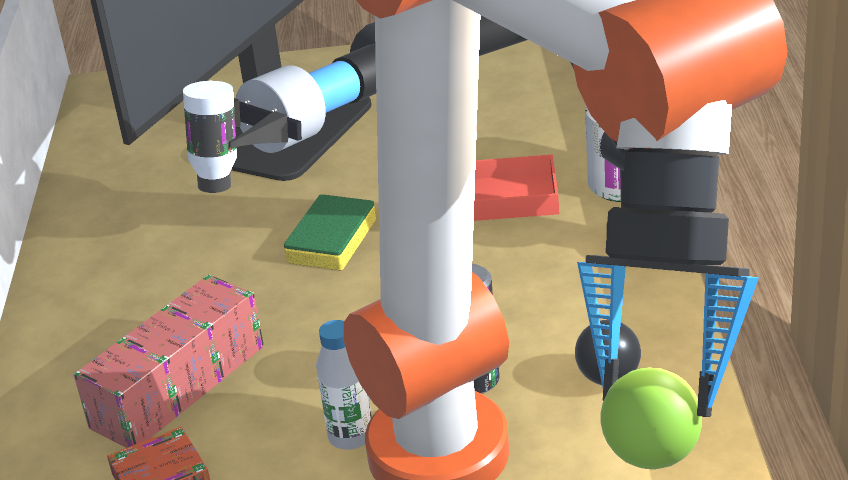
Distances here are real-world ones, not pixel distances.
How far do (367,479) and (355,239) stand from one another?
39.2 centimetres

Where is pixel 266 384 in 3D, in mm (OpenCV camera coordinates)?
(-165, 152, 1638)

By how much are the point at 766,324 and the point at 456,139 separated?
1.530m

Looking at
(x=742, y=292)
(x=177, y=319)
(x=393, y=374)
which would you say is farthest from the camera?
(x=177, y=319)

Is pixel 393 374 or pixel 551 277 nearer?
pixel 393 374

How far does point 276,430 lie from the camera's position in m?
1.576

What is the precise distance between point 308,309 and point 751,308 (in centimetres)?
117.7

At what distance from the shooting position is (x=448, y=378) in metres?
1.406

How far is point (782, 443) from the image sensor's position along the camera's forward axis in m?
2.407

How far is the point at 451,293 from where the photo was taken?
1.356 m

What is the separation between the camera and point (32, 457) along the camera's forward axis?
1.576 meters

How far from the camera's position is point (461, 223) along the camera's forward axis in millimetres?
1309

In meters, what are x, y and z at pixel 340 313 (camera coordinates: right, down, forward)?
(-0.093, 0.081, 1.729)

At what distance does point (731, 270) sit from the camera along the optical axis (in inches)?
43.23

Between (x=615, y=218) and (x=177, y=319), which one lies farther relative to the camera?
(x=177, y=319)

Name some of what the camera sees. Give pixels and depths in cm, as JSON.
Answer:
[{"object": "tray", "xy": [515, 187], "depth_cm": 190.3}, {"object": "bottle", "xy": [341, 391], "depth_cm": 150.0}]

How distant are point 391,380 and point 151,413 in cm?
30.6

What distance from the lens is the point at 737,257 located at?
110.87 inches
